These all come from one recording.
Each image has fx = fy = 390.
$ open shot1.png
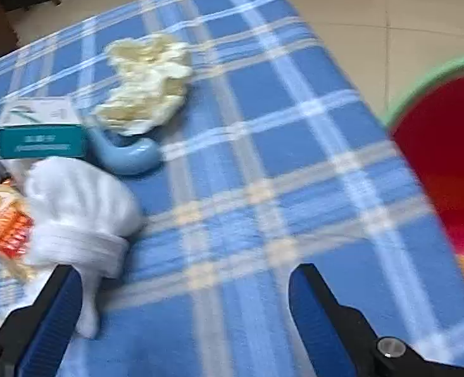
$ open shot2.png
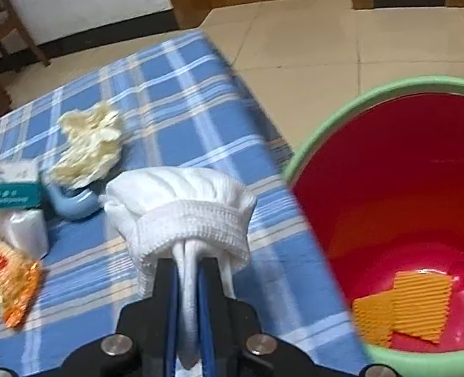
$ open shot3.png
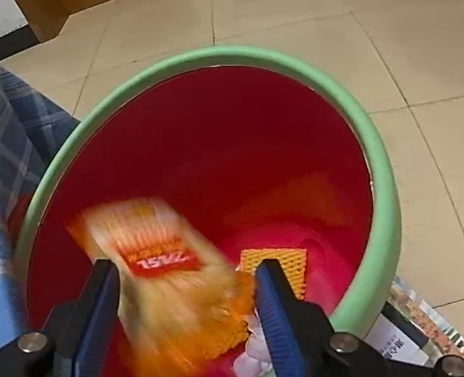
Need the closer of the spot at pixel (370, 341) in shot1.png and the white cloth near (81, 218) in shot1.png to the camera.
the spot at pixel (370, 341) in shot1.png
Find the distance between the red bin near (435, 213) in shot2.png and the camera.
~39.8 centimetres
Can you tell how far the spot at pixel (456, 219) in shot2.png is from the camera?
~38.6 centimetres
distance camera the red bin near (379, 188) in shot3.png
~17.2 centimetres
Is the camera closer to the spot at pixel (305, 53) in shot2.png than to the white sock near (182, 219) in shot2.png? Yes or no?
no
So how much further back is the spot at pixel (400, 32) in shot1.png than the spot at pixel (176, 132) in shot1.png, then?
~93.1 centimetres
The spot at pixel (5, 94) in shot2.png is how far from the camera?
~179.7 centimetres
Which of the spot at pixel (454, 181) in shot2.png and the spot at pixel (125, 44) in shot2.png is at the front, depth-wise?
the spot at pixel (454, 181) in shot2.png
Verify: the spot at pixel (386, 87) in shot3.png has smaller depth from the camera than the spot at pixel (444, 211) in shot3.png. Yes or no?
no
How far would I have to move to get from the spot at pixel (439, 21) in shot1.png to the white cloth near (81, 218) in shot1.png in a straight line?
~143.9 centimetres
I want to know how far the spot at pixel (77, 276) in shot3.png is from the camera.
~29.1 centimetres
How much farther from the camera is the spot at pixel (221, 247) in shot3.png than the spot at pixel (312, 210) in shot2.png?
8.1 centimetres
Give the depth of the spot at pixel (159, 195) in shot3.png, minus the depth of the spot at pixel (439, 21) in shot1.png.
-81.4 centimetres
